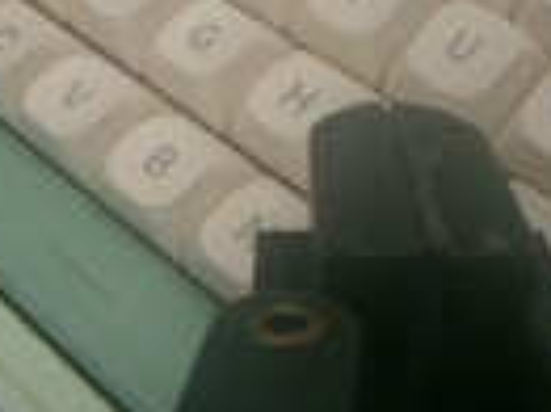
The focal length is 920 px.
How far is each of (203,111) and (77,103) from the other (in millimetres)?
19

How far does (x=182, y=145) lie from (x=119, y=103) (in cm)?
1.3

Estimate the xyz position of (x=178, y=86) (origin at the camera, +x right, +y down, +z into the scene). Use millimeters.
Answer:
(-14, -18, 135)

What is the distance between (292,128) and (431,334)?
52 millimetres

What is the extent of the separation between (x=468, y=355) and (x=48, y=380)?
6.5 cm

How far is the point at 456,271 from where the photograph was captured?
0.253 feet

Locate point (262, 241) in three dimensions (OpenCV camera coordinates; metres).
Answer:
(-0.001, 0.003, 0.091)

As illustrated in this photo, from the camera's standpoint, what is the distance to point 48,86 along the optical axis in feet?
0.45

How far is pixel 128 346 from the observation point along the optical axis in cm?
11.8

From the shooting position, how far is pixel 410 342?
7.9 cm

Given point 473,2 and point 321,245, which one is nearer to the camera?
point 321,245

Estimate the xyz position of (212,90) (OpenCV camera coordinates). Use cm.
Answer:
(-0.9, -1.7, 13.2)

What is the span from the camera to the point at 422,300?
7.8cm

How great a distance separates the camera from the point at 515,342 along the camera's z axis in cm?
7.2

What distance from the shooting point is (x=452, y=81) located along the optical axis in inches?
4.81

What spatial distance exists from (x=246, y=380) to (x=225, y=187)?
59 mm

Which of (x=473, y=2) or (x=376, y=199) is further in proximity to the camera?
(x=473, y=2)

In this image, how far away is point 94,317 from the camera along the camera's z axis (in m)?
0.12

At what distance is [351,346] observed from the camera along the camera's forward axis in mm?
70

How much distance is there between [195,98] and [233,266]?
3.0 cm
